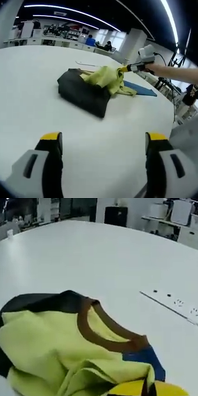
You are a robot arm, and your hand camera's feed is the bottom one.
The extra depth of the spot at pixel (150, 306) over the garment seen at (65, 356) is 0.146 metres.
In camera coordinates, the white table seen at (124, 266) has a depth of 0.427 metres.
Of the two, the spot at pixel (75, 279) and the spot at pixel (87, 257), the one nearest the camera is the spot at pixel (75, 279).
